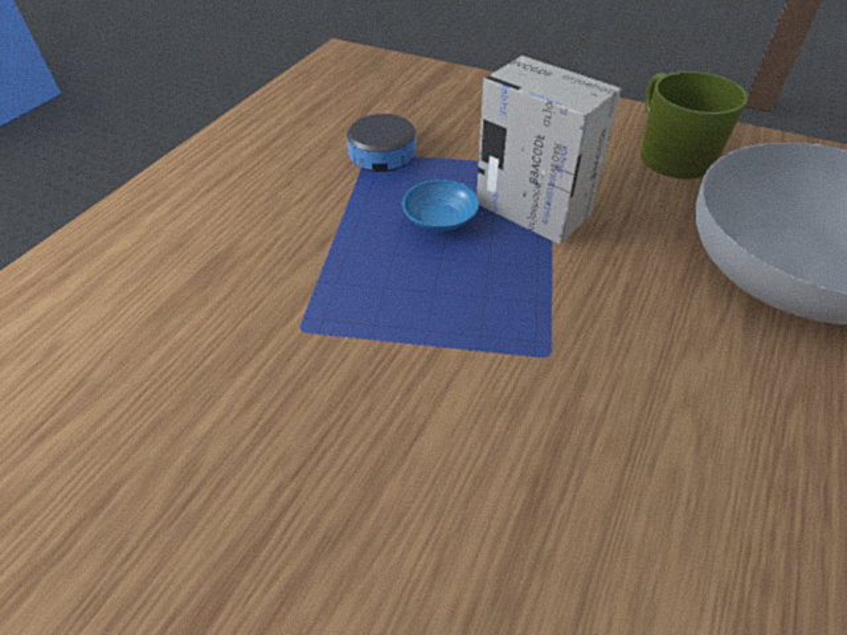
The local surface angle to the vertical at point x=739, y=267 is 11 deg.
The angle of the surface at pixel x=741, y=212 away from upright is 56 deg.
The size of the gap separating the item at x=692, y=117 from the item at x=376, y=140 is 10.9 in.
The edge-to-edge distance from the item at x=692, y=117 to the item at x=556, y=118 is 4.7 in.
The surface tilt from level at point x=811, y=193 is 48 deg.
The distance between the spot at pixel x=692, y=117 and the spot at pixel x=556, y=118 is 8.0 in.
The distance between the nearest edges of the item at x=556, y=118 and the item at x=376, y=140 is 4.4 in.
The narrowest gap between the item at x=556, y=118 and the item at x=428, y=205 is 0.3 in.
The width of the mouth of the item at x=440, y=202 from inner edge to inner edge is 3.1 in.
